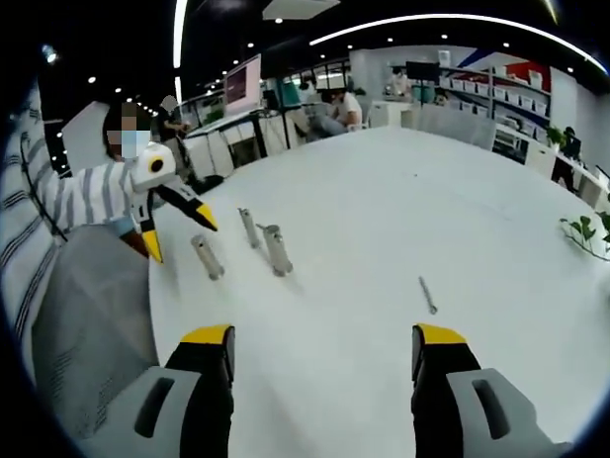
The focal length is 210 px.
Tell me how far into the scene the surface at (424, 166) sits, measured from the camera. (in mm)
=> 481 mm
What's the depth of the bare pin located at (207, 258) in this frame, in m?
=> 0.249 m
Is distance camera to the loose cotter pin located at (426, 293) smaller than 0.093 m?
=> no
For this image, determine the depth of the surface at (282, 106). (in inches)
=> 69.3 in
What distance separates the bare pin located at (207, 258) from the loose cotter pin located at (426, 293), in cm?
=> 26.9 cm
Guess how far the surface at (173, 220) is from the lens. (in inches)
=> 17.7 in
